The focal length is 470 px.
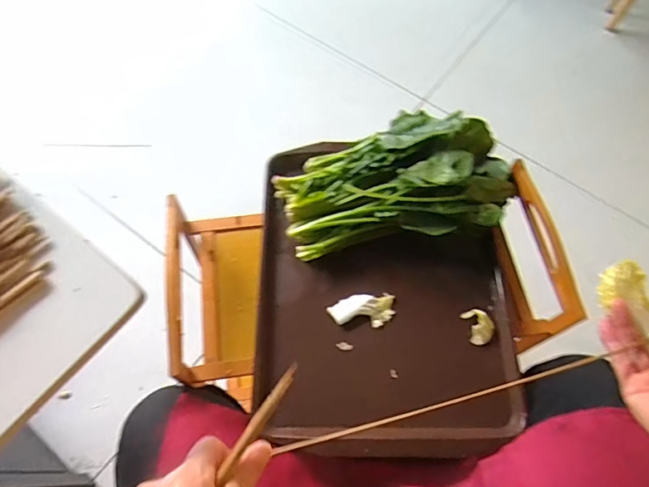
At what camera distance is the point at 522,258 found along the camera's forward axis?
65.5cm

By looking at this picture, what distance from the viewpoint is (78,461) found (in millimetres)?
880

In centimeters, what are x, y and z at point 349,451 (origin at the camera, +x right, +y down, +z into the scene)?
(2.7, 22.7, 50.9)

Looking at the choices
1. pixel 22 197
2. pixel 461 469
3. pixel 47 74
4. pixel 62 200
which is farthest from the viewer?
pixel 47 74

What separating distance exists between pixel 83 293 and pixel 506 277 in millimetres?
526

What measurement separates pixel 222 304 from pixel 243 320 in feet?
0.13

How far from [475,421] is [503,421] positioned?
0.106ft

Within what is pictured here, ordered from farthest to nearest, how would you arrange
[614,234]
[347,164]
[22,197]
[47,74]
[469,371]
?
[47,74] → [614,234] → [347,164] → [469,371] → [22,197]

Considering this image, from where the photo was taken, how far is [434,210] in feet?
2.01

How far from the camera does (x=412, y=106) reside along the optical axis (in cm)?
127.0

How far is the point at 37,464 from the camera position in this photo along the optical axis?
843 mm

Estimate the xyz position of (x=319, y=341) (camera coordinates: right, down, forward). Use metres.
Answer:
(-0.006, 0.124, 0.586)

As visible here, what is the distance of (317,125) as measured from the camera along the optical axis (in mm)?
1382

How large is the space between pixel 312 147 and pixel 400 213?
193 mm

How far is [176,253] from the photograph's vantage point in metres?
0.56

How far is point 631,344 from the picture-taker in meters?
0.43

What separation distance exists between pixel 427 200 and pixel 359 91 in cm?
81.2

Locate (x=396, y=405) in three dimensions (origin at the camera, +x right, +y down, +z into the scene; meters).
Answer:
(0.087, 0.194, 0.559)

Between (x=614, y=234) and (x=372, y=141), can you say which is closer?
(x=372, y=141)

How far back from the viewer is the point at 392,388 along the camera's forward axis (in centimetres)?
56.6

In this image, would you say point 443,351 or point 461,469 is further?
point 443,351

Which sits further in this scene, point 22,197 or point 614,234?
point 614,234

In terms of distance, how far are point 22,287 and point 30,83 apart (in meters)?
1.35
